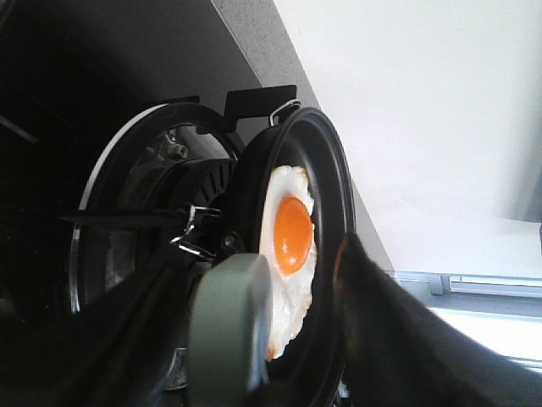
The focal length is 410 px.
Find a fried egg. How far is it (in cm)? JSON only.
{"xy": [286, 236], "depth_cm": 22.2}
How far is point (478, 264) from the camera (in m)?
1.01
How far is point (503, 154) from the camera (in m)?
0.58
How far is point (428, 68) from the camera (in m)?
0.46
